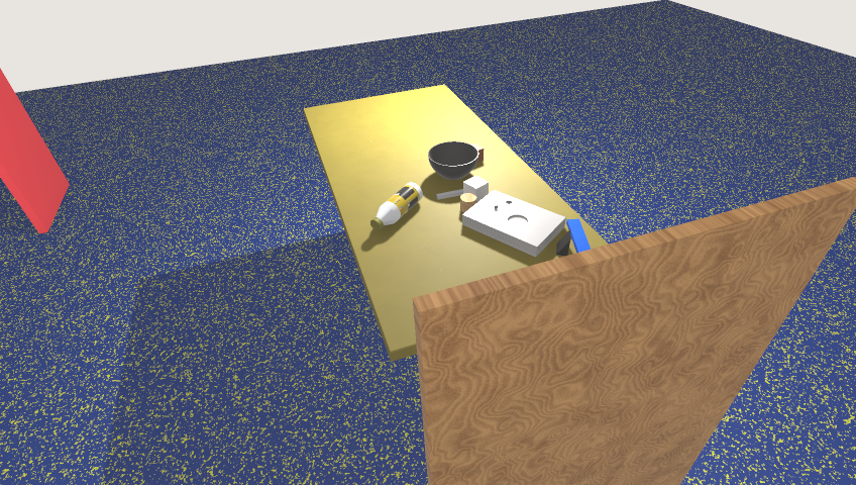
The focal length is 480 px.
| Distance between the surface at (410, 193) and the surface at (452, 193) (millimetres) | 128 |
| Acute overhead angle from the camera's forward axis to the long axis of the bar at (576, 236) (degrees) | 3 |
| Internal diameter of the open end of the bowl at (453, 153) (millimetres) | 136 |
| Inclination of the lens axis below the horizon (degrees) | 39 |
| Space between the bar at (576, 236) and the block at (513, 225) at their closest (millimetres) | 8 |
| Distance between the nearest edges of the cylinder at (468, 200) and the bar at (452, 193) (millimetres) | 44 |
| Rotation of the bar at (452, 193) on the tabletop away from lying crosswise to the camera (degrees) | 16 |
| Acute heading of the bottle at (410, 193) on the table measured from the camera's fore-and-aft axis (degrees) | 34 |
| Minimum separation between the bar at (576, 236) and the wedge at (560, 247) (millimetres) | 14 |
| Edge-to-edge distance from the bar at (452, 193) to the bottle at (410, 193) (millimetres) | 42 |
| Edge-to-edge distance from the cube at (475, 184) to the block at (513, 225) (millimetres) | 17 |
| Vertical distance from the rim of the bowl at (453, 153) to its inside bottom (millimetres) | 63 |
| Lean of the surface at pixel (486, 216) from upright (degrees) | 90 |
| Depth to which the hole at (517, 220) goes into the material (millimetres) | 4 |
